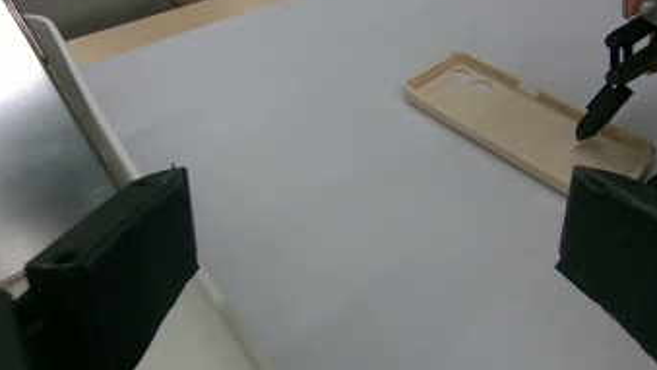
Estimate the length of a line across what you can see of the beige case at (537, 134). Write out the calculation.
True span ≈ 15.8 cm
Endpoints: (416, 77), (614, 171)
Span in the image = sqrt((614 - 416)^2 + (171 - 77)^2) = 219 px
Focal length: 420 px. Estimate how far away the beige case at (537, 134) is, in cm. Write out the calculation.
Depth = focal length * true span / span in the image = 420 * 15.8 / 219 = 30.3 cm
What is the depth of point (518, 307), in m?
0.213
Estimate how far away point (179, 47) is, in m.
0.383
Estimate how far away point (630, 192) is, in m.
0.075
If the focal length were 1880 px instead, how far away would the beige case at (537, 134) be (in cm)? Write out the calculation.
Depth = focal length * true span / span in the image = 1880 * 15.8 / 219 = 135.6 cm
